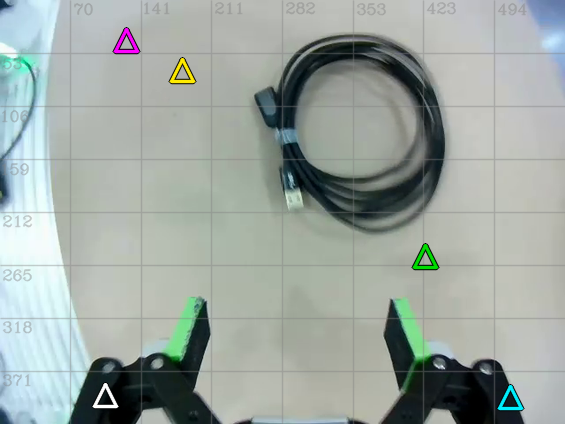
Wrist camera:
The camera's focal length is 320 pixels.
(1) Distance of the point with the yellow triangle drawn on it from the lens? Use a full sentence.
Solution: From the viewpoint of this photo, the point with the yellow triangle drawn on it is 25.9 cm away.
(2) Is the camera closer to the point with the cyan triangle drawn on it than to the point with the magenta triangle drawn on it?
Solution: Yes.
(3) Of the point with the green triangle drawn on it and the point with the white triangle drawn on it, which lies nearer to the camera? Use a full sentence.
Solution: Between the point with the white triangle drawn on it and the point with the green triangle drawn on it, the nearer to the camera turns out to be the point with the white triangle drawn on it.
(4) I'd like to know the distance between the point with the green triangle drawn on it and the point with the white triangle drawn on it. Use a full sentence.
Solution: The direct distance between the point with the green triangle drawn on it and the point with the white triangle drawn on it works out to 25.6 cm.
